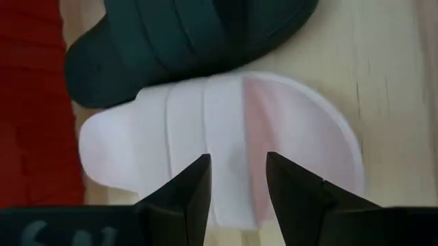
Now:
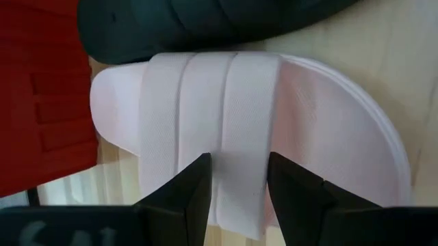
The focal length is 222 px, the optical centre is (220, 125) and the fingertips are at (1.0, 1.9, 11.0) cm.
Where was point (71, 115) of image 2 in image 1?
[57, 162]
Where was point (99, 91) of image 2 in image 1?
[87, 138]
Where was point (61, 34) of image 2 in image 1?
[47, 90]
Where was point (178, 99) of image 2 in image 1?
[166, 125]
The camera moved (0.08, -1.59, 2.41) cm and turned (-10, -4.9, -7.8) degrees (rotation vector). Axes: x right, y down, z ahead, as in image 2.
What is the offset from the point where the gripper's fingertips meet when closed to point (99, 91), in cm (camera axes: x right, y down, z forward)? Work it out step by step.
Match in image 1: (87, 138)
Lens distortion: small
Corrected for the turn = (87, 138) rotated by (10, 4.9, 7.8) degrees = (112, 83)
Parallax in x = 112 − 99 = 13 px
Pixels from centre = 112 − 220 = -108 px
Depth = (focal length × move right − pixels from centre × move ahead) ÷ parallax = (222 × 0.08 − (-108) × 2.41) ÷ 13 = (17.76 − (-260.28)) ÷ 13 = 278.04 ÷ 13 = 21.4 cm
Right of the camera ≈ -11.8 cm
Down from the camera ≈ -3.2 cm
From the fingertips = (right, down, depth) − fingertips = (-11.8, -3.2, 21.4) − (1.0, 1.9, 11.0) = (-12.8, -5.1, 10.4) cm
Would the fingertips close on that exact spot? no
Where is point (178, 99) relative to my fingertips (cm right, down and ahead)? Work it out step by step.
Match in image 1: (166, 125)
Lens distortion: small
Corrected for the turn = (166, 125) rotated by (10, 4.9, 7.8) degrees = (188, 80)
Parallax in y = 80 − 99 = -19 px
Pixels from centre = 80 − 125 = -45 px
Depth = (focal length × move down − pixels from centre × move ahead) ÷ parallax = (222 × (-1.59) − (-45) × 2.41) ÷ (-19) = (-352.98 − (-108.45)) ÷ (-19) = -244.53 ÷ (-19) = 12.9 cm
Right of the camera = (x − centre x) × depth ÷ focal length = (178 − 220) × 12.9 ÷ 222 = -2.4 cm
Down from the camera = (y − centre y) × depth ÷ focal length = (99 − 125) × 12.9 ÷ 222 = -1.5 cm
From the fingertips = (right, down, depth) − fingertips = (-2.4, -1.5, 12.9) − (1.0, 1.9, 11.0) = (-3.4, -3.4, 1.9) cm
Would the fingertips close on that exact spot? no
